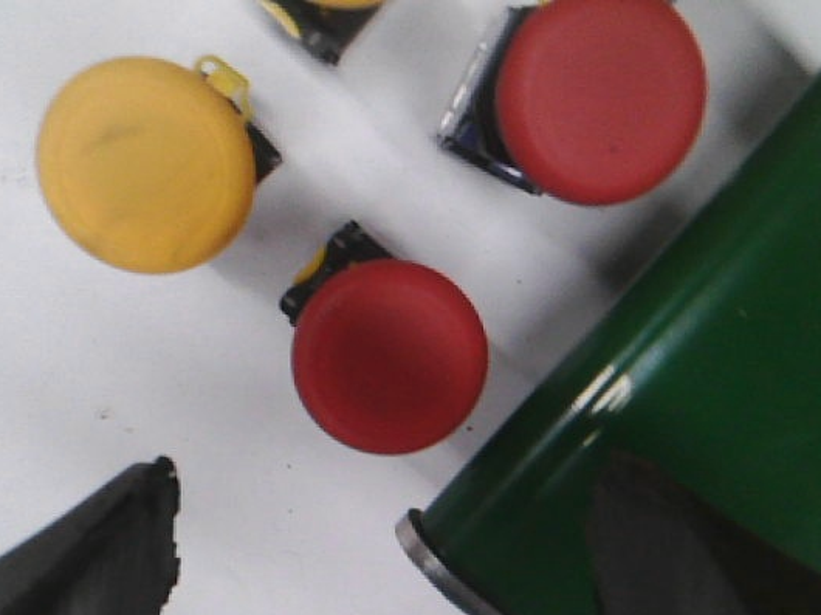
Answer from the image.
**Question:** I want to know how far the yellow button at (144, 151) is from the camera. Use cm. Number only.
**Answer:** 14

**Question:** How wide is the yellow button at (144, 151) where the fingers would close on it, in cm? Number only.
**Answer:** 4

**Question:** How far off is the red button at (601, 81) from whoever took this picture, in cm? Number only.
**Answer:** 14

